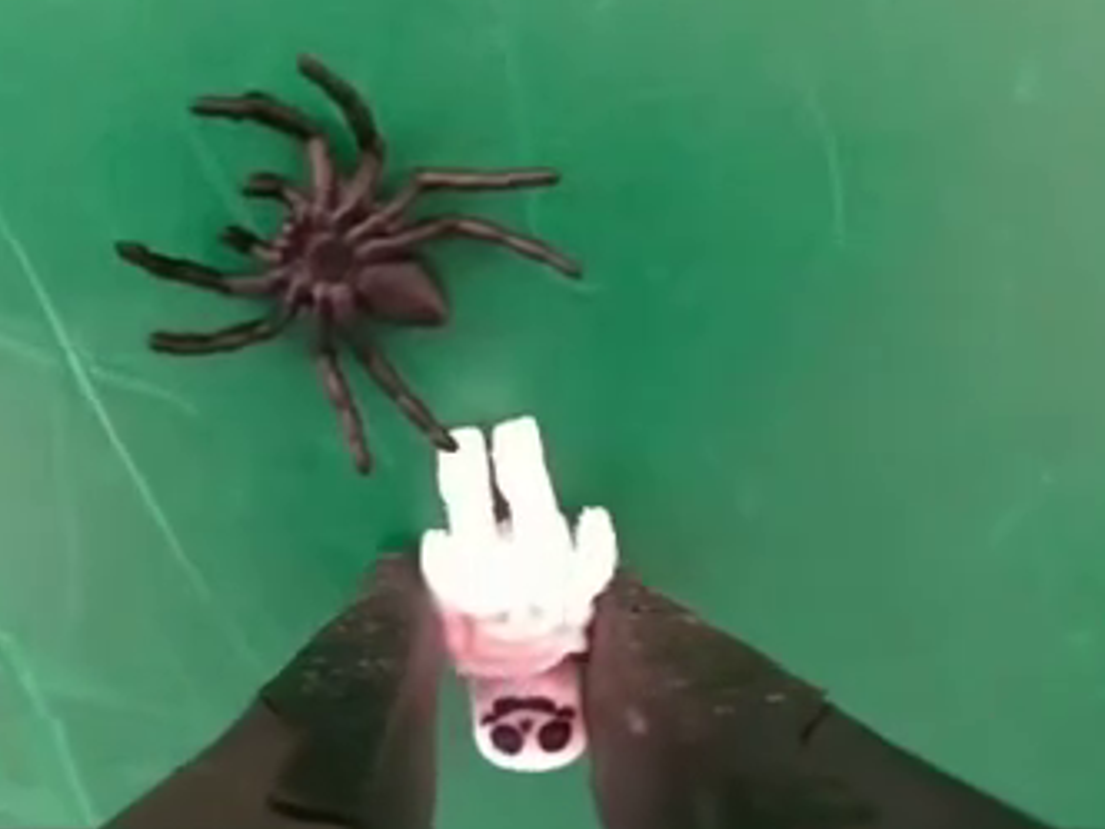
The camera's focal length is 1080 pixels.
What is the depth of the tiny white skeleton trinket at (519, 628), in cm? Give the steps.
True span ≈ 3.4 cm
Endpoints: (519, 417), (519, 770)
Span in pixels = 770 − 417 = 353 px
Depth = focal length × true span / span in pixels = 1080 × 3.4 / 353 = 10.4 cm
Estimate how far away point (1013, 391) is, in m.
0.101
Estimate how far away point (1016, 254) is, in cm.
9.5
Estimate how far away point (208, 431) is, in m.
0.095
